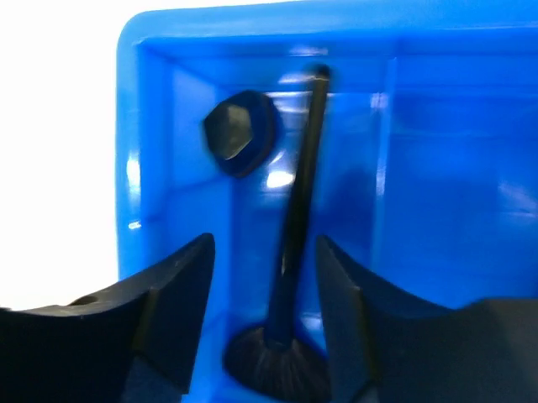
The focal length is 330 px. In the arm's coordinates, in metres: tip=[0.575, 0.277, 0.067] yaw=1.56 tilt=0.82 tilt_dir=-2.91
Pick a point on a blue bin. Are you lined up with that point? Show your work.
Blue bin: at (426, 185)
Where the gripper would land if it went straight down: (279, 230)
Gap right in the image ~ 0.074 m
Gap up in the image ~ 0.025 m
Image right, in the arm's axes = (cos(yaw), sin(yaw)) = (cos(1.56), sin(1.56)) = (0.011, 1.000)
Image up, in the arm's axes = (-sin(yaw), cos(yaw)) = (-1.000, 0.011)
Move = gap right * image right + gap up * image up = 0.074 * (0.011, 1.000) + 0.025 * (-1.000, 0.011) = (-0.024, 0.074) m
Target = tip + move = (0.575, 0.277) + (-0.024, 0.074) = (0.551, 0.351) m
Distance to move = sqrt((-0.024)**2 + 0.074**2) = 0.078 m
Lined up (within 0.02 m)? 0.078 >= 0.02, so no
